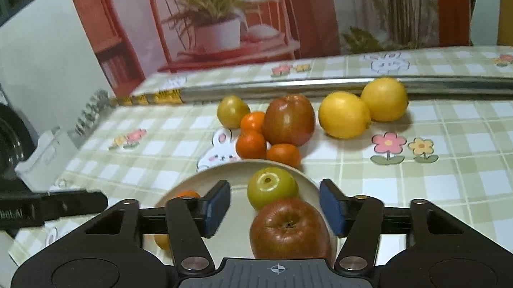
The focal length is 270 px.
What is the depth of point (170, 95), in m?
0.500
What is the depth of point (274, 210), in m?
0.195
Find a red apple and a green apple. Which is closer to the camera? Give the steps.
Red apple: at (289, 228), depth: about 18.4 cm
Green apple: at (271, 186), depth: about 23.8 cm
Depths: 18.4 < 23.8
Answer: red apple
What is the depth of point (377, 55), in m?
0.492
